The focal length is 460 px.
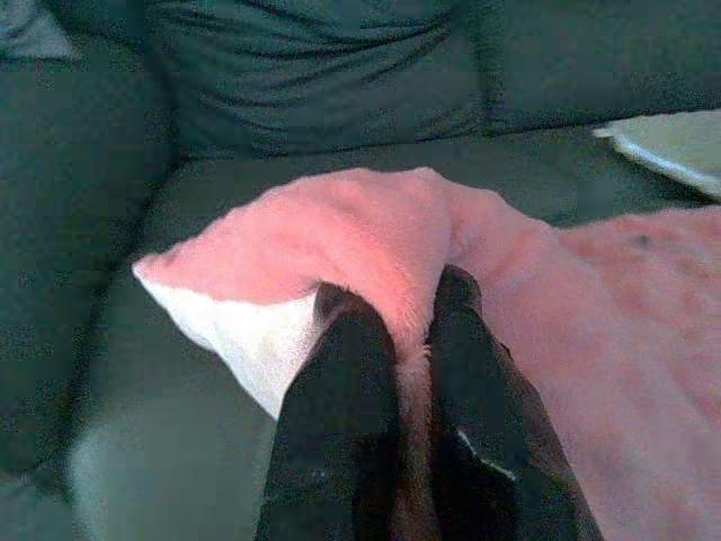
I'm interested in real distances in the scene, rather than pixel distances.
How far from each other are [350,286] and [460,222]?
48mm

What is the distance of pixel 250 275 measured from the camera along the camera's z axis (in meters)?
0.119

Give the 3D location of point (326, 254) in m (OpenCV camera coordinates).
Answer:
(-0.008, -0.003, 0.089)

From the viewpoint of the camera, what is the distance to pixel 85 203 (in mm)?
360

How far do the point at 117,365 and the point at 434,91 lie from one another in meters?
0.587

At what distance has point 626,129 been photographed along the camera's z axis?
60.5 centimetres

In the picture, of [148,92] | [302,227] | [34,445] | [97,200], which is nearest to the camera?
[302,227]

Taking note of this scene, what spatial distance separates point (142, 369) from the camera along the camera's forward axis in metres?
0.306

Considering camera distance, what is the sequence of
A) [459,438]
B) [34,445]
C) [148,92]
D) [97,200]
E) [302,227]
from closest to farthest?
[459,438], [302,227], [34,445], [97,200], [148,92]

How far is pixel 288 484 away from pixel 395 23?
27.96 inches

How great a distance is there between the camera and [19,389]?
0.814ft

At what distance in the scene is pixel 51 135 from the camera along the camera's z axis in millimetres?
370

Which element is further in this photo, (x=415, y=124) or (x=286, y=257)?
(x=415, y=124)

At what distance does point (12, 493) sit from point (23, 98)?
12.35 inches

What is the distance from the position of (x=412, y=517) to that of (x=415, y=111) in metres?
0.689

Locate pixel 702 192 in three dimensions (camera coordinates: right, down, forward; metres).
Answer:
(0.364, -0.084, 0.491)

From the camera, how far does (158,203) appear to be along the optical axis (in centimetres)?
51.4

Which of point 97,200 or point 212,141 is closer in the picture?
point 97,200

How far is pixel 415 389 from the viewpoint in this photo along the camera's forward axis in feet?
0.221

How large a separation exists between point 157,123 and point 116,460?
0.449 m

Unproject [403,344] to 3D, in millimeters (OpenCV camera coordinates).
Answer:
(6, 11, 70)

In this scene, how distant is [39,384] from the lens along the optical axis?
10.37 inches

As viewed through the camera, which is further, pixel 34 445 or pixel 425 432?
pixel 34 445
